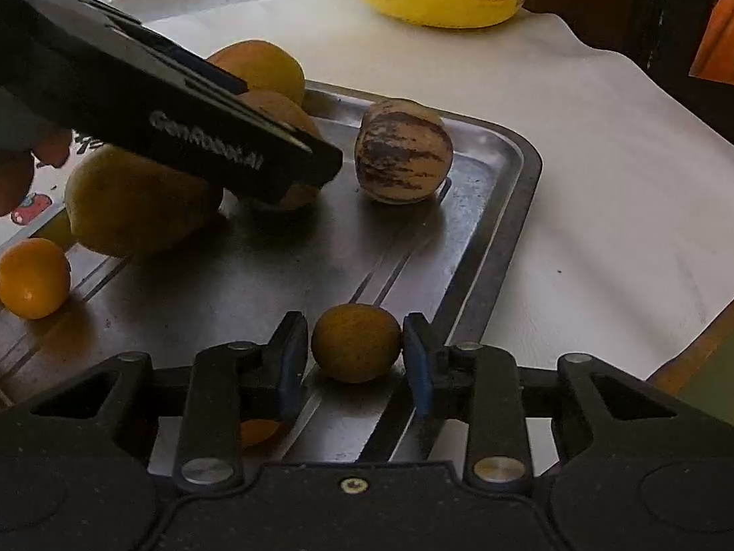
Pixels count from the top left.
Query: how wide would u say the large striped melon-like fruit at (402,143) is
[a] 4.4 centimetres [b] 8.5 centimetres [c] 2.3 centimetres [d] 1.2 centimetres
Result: a
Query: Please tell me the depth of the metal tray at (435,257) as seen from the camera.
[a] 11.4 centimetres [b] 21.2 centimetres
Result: b
